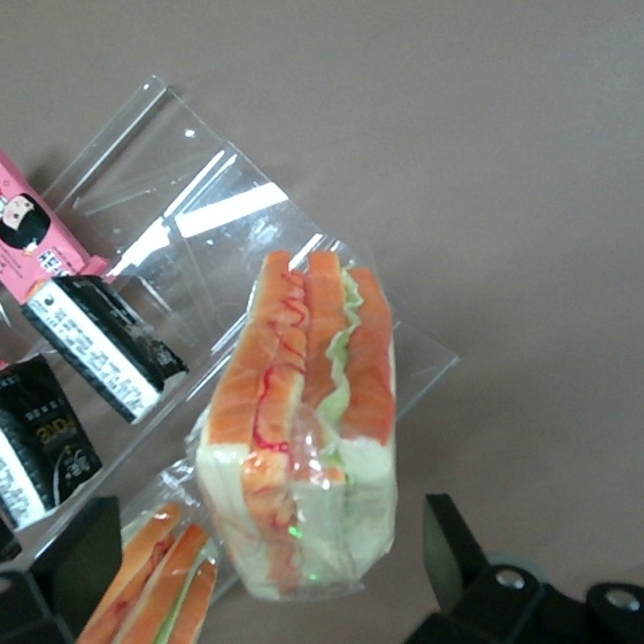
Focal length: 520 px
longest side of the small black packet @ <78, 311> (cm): 7.2
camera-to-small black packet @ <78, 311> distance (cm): 23.3
